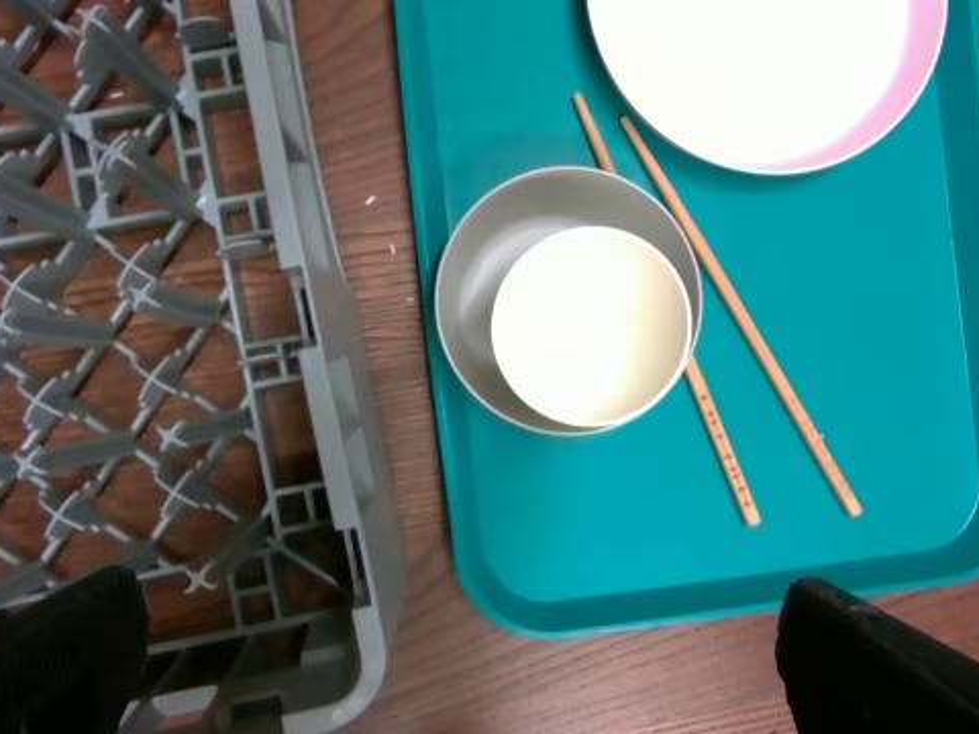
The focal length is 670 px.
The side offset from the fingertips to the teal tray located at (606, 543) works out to 74 mm to the right.
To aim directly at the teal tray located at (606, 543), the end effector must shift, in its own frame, down.
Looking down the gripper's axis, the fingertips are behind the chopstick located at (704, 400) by 230 mm.
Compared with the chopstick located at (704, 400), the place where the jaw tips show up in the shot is lower.
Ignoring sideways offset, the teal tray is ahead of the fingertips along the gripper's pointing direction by 197 mm.
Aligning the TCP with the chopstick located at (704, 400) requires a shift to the right.
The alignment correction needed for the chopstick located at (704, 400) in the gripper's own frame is 124 mm to the right and 93 mm down.
